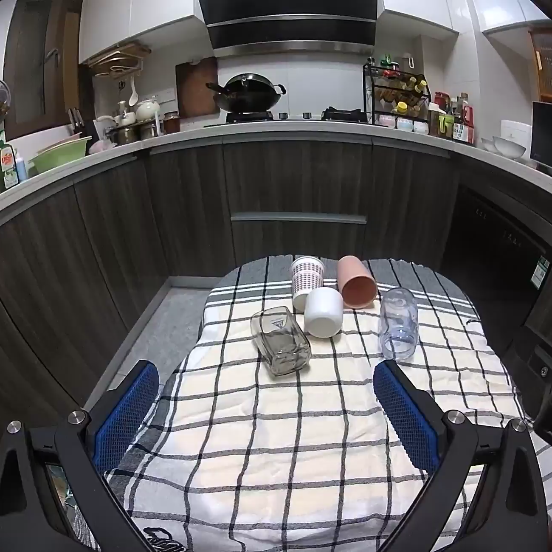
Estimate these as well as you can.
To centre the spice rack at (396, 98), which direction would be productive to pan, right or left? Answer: right
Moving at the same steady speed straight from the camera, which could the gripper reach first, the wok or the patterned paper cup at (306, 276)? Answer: the patterned paper cup
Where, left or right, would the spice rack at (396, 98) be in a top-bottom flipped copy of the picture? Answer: right
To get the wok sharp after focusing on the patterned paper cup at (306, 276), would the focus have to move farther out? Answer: yes
